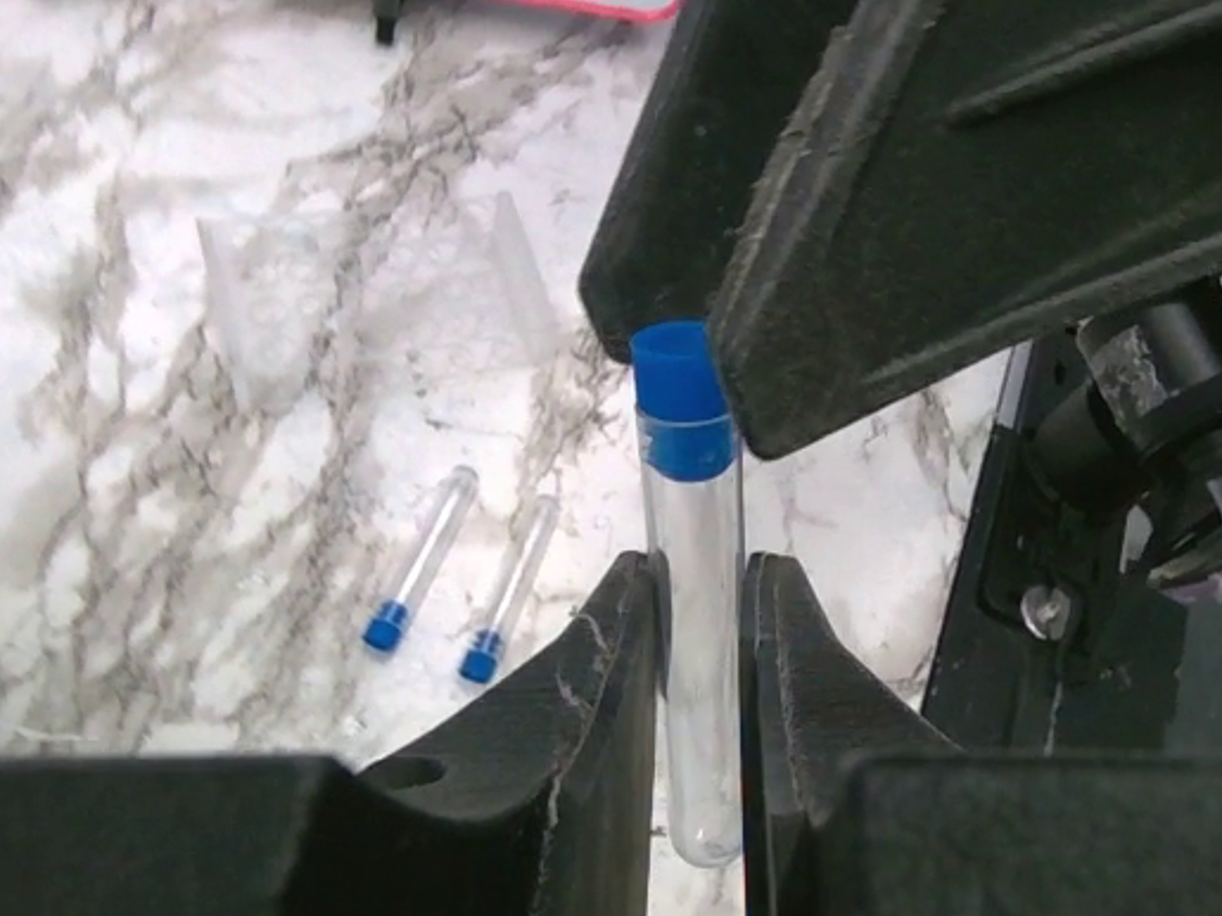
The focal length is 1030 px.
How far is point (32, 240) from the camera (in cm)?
42.7
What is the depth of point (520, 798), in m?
0.063
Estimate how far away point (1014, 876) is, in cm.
3.2
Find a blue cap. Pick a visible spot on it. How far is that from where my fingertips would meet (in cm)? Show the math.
Where the fingertips would meet: pixel (711, 579), depth ≈ 14.9 cm
Blue cap: pixel (691, 437), depth ≈ 12.3 cm
Forward = object depth − fingertip depth = 12.3 − 14.9 = -2.6 cm
Right of the fingertips ≈ -0.1 cm
Down from the fingertips ≈ -2.0 cm
Total distance = √(forward² + right² + down²) = √((-2.6)² + (-0.1)² + (-2.0)²) = 3.3 cm
